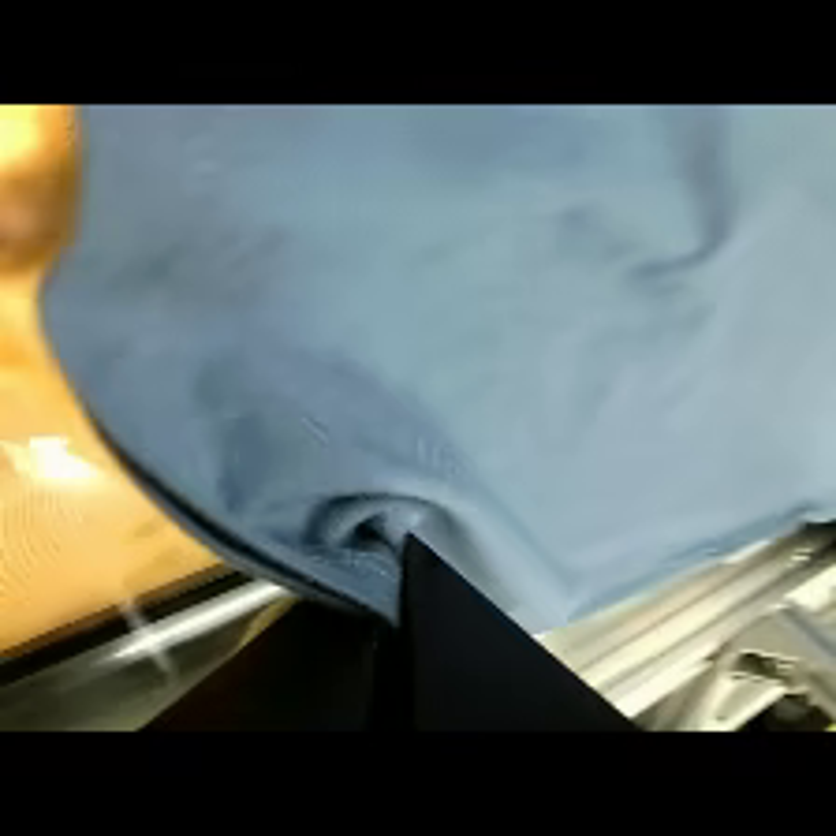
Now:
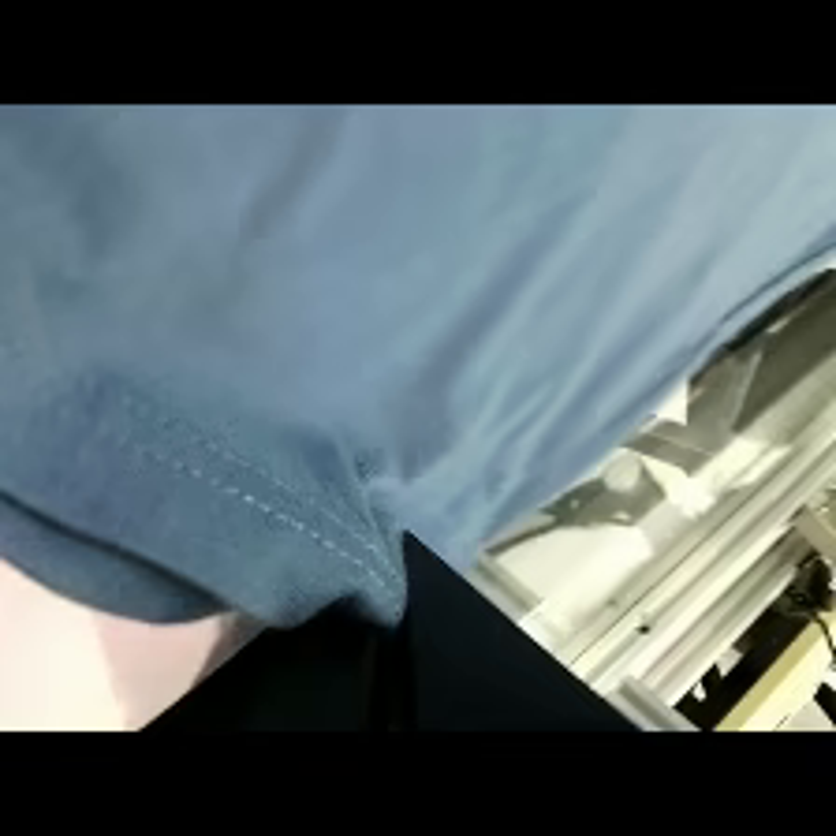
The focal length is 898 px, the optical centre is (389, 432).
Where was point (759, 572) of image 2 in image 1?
out of view
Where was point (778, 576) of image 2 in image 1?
out of view
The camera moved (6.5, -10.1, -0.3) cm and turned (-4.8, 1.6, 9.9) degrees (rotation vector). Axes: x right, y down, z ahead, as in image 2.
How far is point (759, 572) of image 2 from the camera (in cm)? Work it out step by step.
In image 1: out of view, so can't triangulate
Depth by eye ≈ 60.5 cm
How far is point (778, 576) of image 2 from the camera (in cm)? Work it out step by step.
In image 1: out of view, so can't triangulate
Depth by eye ≈ 61.3 cm
